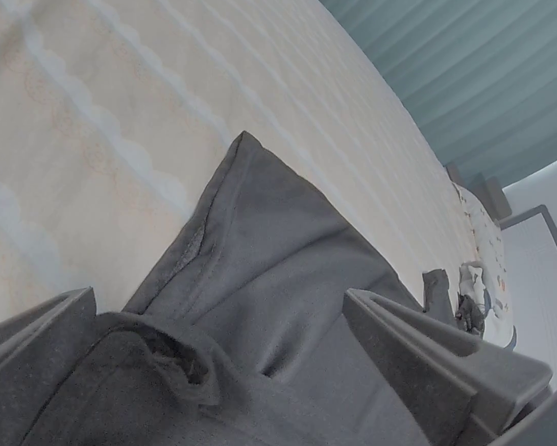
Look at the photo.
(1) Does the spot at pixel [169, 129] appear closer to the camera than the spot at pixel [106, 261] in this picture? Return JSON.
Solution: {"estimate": false}
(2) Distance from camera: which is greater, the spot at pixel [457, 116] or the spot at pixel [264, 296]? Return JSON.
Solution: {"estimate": "spot at pixel [457, 116]"}
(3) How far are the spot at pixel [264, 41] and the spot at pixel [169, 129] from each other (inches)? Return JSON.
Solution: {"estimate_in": 10.1}
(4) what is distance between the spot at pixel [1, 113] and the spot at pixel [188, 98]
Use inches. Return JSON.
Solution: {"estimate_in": 5.3}
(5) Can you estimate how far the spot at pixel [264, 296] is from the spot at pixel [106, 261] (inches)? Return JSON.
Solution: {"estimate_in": 3.8}
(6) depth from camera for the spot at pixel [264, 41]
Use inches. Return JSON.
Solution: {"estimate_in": 12.7}
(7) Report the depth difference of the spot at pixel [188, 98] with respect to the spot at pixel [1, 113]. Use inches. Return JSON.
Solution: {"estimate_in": 4.1}
